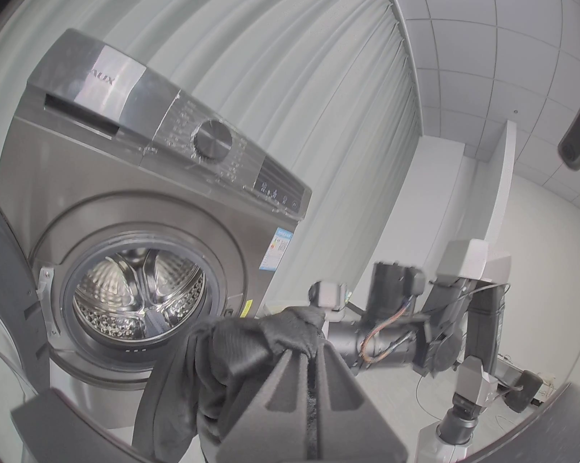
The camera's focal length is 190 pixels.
Pixel [430, 246] has a depth from the camera of 2.05 m.
Pixel [217, 244] and pixel [463, 157] differ in depth, and the closer of them is pixel [217, 244].
From the look of it, pixel [399, 153] is 1.94 m from the camera.
As the crow flies, pixel [430, 246] to pixel [463, 157] is 1.52 m.
From the viewpoint of this photo, pixel [446, 216] is 2.03 m away.
Between pixel [399, 153] and pixel [446, 216], the distance is 1.10 m.
Along the camera's viewing axis, pixel [374, 124] is 1.35 m out.
